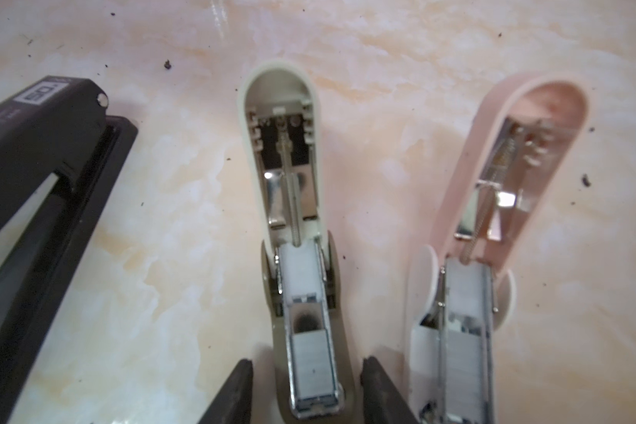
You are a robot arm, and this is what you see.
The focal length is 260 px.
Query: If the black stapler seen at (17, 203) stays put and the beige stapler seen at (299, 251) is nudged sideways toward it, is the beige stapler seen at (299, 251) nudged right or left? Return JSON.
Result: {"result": "left"}
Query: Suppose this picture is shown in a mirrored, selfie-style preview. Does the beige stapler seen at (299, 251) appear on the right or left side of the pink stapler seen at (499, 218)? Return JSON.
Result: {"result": "right"}
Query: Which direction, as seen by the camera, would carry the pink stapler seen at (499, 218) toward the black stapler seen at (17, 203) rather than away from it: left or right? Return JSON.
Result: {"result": "left"}
